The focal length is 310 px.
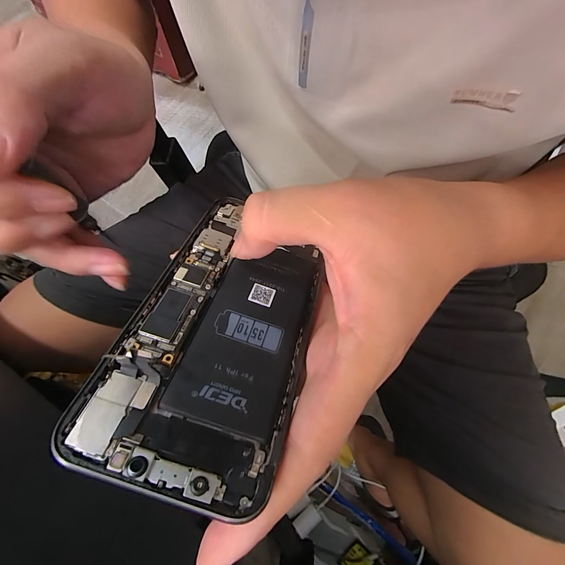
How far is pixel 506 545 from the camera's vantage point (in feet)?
0.900

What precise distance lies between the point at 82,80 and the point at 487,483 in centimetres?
42.0

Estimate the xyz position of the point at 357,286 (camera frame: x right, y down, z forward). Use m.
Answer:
(0.029, 0.002, 0.122)

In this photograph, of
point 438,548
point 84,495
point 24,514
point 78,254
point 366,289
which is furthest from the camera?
point 84,495

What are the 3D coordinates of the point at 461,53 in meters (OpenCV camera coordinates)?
(0.089, -0.114, 0.154)

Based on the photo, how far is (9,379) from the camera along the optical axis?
0.349 metres

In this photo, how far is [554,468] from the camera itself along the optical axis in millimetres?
287

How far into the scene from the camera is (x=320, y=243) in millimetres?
124

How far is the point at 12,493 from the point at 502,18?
1.911 feet

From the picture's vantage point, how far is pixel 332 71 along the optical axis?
0.193m

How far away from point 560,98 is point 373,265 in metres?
0.144

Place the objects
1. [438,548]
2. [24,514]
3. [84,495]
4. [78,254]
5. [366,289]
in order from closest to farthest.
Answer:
1. [366,289]
2. [78,254]
3. [438,548]
4. [24,514]
5. [84,495]

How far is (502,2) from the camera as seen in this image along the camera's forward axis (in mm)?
136

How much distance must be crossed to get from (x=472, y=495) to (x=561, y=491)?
0.248ft

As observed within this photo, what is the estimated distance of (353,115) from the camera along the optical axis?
207mm

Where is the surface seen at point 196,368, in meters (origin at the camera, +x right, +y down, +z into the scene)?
(-0.034, 0.035, 0.125)

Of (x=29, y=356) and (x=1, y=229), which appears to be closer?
(x=1, y=229)

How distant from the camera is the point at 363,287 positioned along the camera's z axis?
121 millimetres

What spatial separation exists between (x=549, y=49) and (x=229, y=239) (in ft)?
0.576

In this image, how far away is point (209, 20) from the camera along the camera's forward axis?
0.211 metres

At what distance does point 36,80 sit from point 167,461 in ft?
0.497

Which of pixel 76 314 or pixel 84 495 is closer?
pixel 76 314
